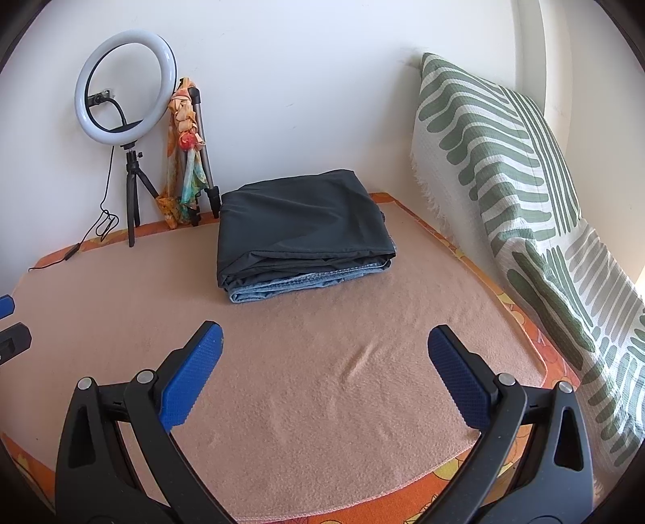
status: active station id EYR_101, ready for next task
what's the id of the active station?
EYR_101
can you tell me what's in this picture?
robot grippers with blue pads reach over a pinkish-beige cloth holding a stack of folded clothes, with a ring light on a small tripod, a colourful scarf and a green and white patterned fabric around it.
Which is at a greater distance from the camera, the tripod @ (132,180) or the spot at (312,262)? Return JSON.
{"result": "tripod @ (132,180)"}
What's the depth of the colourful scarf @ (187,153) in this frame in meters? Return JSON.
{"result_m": 0.402}
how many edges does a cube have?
12 edges
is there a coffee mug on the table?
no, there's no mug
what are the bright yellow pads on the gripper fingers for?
the pads are blue, not yellow
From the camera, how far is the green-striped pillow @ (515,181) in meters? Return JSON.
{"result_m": 0.401}
